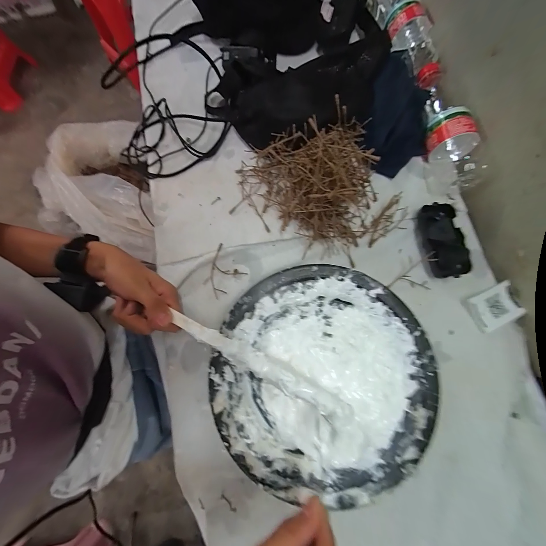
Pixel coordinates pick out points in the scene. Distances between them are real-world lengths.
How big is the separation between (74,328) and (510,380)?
57.0 cm

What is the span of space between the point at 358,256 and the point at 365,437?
0.23 metres

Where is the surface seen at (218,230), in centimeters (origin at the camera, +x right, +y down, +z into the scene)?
(-8.6, -6.7, 38.1)

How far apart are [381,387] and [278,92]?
0.42 metres

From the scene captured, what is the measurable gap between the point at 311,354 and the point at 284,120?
0.33 meters

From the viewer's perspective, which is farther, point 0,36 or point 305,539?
point 0,36

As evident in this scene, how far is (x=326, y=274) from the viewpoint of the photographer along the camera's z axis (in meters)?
0.32

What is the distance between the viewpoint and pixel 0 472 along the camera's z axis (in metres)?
0.20

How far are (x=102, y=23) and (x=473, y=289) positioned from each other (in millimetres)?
1863

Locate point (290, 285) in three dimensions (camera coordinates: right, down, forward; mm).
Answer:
(24, 17, 318)

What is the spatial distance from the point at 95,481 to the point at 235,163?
0.56 meters

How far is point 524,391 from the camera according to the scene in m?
0.33

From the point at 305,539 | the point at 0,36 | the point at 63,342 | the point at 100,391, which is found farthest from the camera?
the point at 0,36

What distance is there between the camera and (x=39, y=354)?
25.3 centimetres

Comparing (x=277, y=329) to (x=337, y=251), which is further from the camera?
(x=337, y=251)

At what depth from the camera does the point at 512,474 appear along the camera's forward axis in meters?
0.31

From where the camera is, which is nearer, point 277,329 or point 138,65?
point 277,329

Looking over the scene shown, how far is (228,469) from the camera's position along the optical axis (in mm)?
308

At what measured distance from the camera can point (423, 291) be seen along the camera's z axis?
0.35 m

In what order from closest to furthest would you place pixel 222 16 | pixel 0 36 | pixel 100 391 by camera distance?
pixel 222 16 < pixel 100 391 < pixel 0 36

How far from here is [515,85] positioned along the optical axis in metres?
0.33

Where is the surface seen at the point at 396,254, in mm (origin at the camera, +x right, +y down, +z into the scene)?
(187, -28, 363)

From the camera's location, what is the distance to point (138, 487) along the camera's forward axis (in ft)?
2.99
